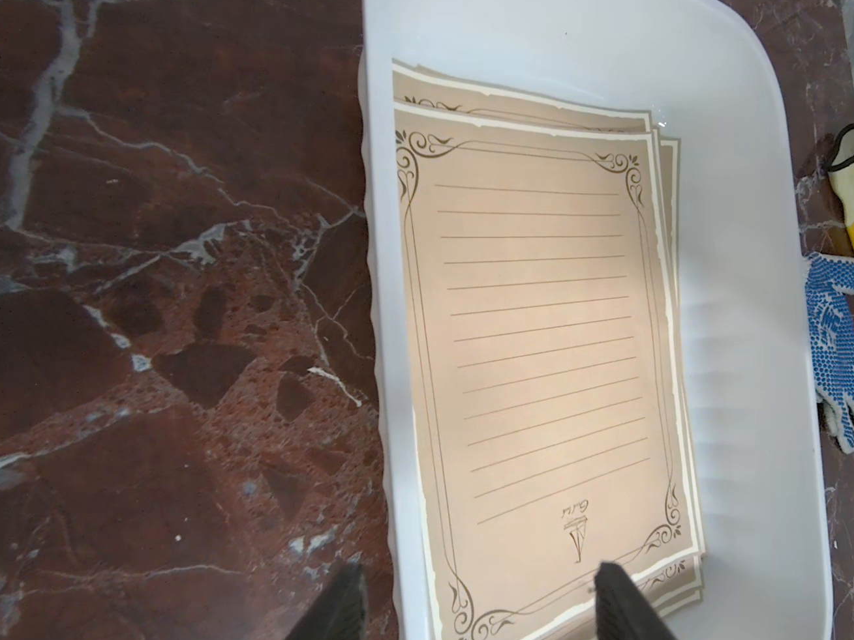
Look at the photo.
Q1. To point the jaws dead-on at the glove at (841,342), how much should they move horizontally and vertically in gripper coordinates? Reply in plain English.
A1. The in-plane displacement from the gripper axis to the glove at (841,342) amounts to 32.5 centimeters to the right and 9.3 centimeters down.

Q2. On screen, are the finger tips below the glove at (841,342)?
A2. Yes.

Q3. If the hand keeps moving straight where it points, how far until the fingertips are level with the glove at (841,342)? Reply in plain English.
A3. The forward offset of the glove at (841,342) from the gripper's fingertips along the gripper's axis is 28.7 centimeters.

